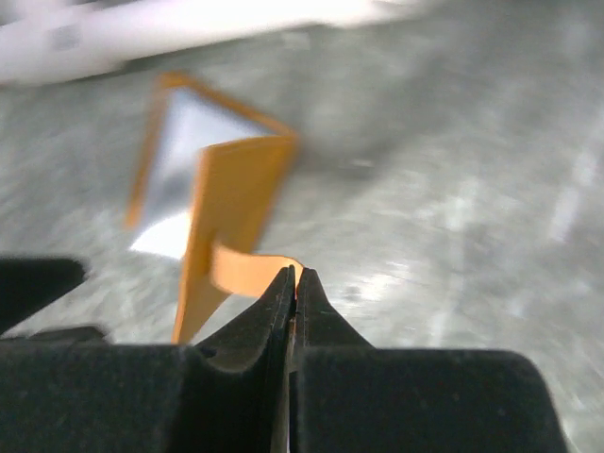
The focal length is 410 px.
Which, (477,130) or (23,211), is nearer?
(477,130)

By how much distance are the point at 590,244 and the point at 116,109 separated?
0.872 ft

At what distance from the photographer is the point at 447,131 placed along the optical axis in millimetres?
189

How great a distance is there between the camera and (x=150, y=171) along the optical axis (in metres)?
0.255

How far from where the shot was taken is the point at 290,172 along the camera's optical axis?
0.223 m

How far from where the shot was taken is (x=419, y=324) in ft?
0.740

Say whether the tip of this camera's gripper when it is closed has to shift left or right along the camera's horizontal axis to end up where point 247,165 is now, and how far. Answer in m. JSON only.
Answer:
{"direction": "left", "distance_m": 0.022}

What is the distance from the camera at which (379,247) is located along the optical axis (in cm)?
21.9

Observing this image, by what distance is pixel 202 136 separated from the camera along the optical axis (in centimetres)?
23.5

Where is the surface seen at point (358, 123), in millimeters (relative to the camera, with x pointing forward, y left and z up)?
(202, -28, 51)

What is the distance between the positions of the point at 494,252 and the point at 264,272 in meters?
0.115

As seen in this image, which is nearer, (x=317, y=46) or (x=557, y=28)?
(x=557, y=28)

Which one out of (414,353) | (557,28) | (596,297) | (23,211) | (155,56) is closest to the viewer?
(414,353)

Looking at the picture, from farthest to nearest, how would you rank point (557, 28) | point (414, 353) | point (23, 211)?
1. point (23, 211)
2. point (557, 28)
3. point (414, 353)

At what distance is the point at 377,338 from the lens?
9.37 inches

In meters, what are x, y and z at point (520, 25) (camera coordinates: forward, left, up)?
(0.166, -0.091, 0.084)

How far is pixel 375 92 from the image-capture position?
0.195 meters

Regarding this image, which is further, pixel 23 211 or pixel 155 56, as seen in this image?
pixel 23 211

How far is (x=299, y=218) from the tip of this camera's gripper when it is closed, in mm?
84

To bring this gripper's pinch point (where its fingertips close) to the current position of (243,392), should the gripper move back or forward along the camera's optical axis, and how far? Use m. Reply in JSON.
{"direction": "back", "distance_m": 0.102}

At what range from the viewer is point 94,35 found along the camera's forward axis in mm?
203

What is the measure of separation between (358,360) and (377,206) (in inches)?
7.27

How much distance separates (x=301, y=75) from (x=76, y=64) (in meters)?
0.119

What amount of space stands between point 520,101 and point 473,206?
0.051 m

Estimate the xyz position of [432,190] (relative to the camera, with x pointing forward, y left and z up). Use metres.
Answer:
(0.200, -0.065, 0.018)

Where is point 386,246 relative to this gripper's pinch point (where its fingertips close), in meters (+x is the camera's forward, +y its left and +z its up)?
(0.068, -0.046, 0.007)

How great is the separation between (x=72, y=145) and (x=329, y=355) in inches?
11.41
